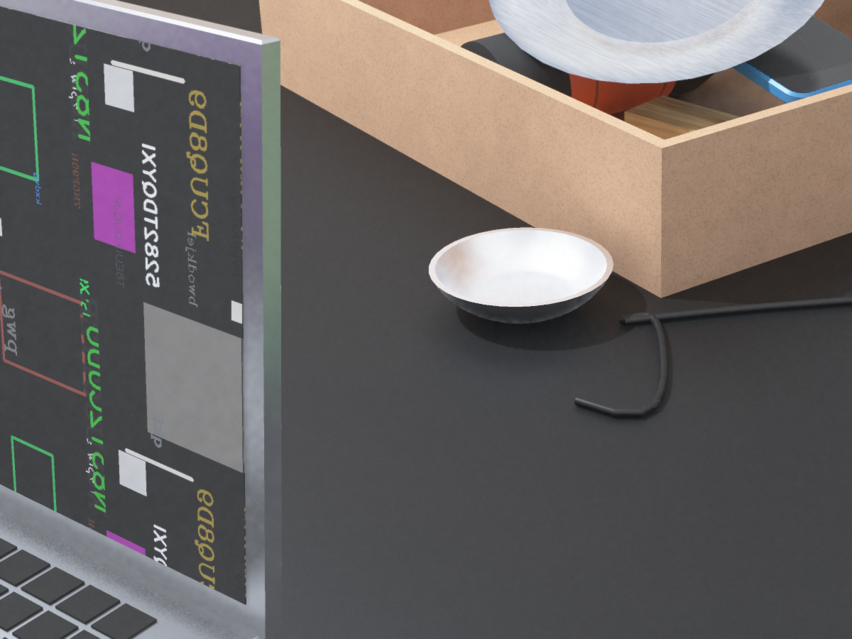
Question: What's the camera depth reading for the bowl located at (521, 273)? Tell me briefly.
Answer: Estimated at 888 millimeters.

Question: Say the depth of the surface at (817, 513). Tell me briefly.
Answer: Approximately 699 millimeters.

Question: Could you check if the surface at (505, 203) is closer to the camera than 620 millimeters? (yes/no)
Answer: no

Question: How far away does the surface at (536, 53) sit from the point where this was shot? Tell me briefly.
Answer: Roughly 1007 millimeters.

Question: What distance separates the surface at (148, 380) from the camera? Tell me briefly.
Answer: The depth is 632 millimeters.

